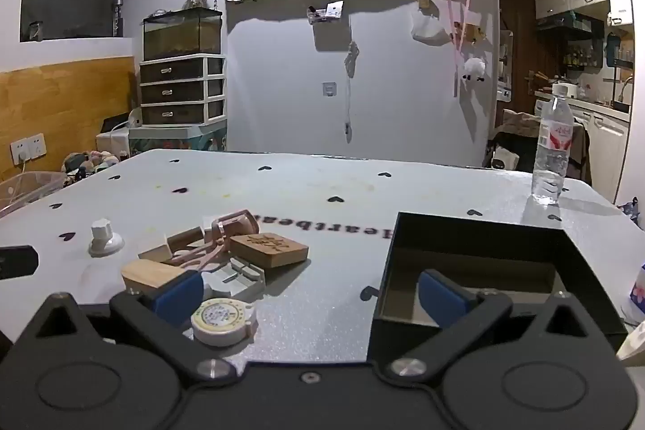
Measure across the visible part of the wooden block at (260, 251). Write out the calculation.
True size ≈ 8.6 cm
Edges: (230, 251), (308, 251)
Size in pixels = 308 - 230 = 78 px
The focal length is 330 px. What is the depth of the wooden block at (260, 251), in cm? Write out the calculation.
Depth = focal length * true size / size in pixels = 330 * 8.6 / 78 = 36.4 cm
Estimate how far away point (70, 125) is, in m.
1.112
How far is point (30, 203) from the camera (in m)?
0.502
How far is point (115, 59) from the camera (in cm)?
131.6
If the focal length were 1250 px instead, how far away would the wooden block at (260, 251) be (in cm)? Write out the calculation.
Depth = focal length * true size / size in pixels = 1250 * 8.6 / 78 = 137.8 cm
